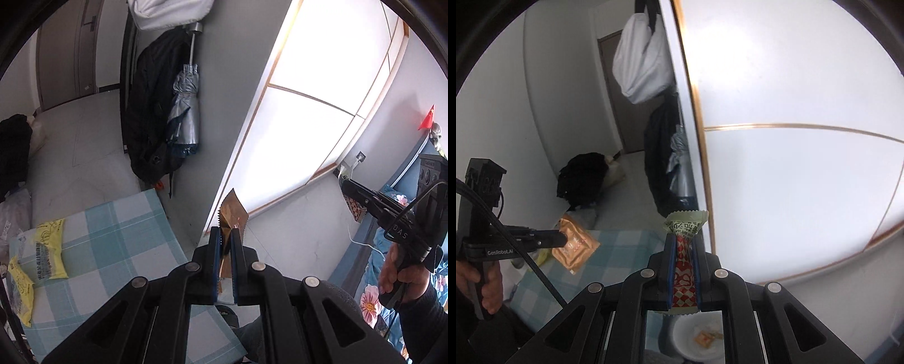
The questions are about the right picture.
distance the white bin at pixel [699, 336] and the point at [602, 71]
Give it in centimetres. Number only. 302.8
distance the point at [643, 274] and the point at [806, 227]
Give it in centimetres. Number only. 46.0
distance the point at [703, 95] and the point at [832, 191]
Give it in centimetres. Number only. 36.6
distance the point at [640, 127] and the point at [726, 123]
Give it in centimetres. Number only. 245.7
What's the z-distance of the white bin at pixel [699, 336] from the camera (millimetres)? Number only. 483
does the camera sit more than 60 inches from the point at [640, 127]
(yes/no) yes
